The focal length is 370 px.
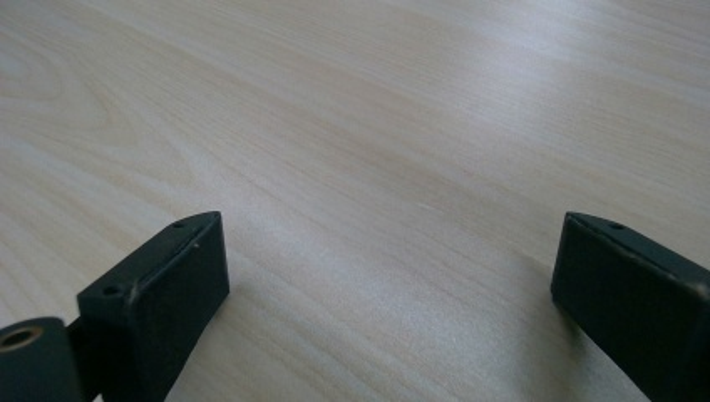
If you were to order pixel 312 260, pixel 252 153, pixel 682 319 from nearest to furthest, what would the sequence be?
pixel 682 319, pixel 312 260, pixel 252 153

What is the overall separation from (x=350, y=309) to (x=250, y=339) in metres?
0.027

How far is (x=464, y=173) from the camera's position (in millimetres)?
119

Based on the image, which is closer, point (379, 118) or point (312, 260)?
point (312, 260)

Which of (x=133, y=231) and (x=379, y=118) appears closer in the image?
(x=133, y=231)

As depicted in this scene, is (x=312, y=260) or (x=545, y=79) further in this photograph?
(x=545, y=79)

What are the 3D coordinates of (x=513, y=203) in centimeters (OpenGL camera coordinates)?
(4.9, -0.1, -11.2)

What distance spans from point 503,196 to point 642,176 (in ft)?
0.155

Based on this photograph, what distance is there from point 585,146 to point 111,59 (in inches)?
7.54

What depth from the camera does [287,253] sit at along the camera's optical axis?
105mm

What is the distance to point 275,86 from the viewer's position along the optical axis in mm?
144

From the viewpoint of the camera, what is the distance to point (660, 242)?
104 mm

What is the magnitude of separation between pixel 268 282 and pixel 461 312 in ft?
0.171

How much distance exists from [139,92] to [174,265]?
110mm

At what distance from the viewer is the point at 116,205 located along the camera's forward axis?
11.5 cm

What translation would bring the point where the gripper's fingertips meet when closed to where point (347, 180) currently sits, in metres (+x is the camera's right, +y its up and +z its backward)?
(-0.011, 0.013, -0.006)

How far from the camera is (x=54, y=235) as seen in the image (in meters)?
0.109

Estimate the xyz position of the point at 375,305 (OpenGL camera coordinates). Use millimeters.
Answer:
(6, -28, -96)

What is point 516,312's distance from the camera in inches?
3.70

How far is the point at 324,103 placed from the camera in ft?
0.453

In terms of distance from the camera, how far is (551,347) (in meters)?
0.089

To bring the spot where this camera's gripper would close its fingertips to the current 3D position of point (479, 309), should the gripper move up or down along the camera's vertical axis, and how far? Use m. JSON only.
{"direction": "down", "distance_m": 0.022}

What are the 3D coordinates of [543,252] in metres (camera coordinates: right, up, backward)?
(0.054, -0.015, -0.103)

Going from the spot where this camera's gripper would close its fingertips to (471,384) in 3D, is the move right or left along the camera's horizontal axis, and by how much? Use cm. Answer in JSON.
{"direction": "right", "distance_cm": 1.9}

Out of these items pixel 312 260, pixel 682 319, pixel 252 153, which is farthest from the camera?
pixel 252 153

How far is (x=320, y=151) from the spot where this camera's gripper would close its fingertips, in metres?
0.034

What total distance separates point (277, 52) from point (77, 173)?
8.8cm
